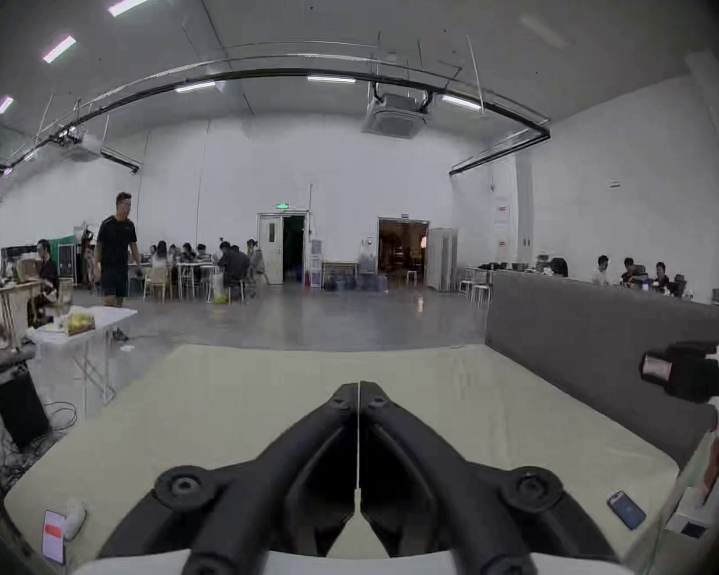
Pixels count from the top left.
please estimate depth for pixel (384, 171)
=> 687 cm
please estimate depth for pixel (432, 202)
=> 723 cm
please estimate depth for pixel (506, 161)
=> 659 cm
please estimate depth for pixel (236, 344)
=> 259 cm
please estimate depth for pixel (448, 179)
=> 721 cm
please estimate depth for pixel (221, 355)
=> 122 cm
